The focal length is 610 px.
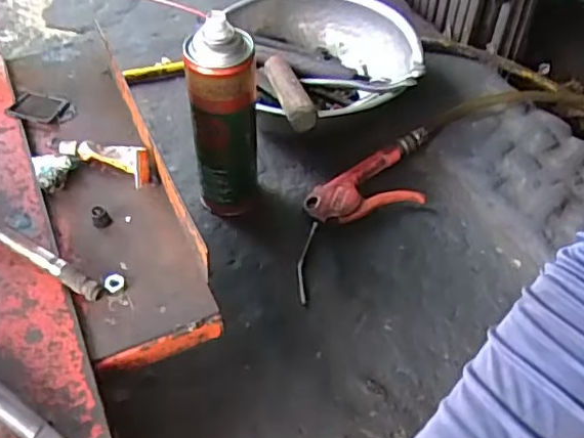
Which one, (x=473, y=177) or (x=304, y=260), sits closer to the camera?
(x=304, y=260)

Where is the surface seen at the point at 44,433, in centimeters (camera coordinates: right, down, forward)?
(-13.7, 11.9, 33.6)

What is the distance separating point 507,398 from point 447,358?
0.750 ft

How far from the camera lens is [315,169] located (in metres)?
0.741

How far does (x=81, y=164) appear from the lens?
49.4cm

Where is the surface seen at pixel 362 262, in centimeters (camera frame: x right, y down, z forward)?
(7.3, 4.5, 64.2)

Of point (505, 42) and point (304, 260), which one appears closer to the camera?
point (304, 260)

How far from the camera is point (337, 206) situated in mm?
661

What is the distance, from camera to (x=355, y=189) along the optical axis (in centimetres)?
67.2

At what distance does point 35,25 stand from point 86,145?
0.527 meters

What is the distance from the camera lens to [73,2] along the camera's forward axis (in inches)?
36.44

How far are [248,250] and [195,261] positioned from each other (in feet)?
0.658

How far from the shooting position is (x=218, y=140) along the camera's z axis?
0.598 metres

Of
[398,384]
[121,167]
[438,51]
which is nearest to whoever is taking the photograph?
[121,167]

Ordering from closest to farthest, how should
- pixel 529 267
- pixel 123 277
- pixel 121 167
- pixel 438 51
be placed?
pixel 123 277
pixel 121 167
pixel 529 267
pixel 438 51

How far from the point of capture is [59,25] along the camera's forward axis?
0.909 meters

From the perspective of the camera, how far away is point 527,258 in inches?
24.84

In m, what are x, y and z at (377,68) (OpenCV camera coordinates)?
(0.113, -0.200, 0.816)

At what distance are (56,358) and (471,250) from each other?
435 mm

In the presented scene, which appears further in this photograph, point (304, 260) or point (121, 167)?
point (304, 260)

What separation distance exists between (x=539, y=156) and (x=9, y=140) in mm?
556

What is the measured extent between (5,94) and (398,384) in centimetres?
43.9

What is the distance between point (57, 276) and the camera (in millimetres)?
412
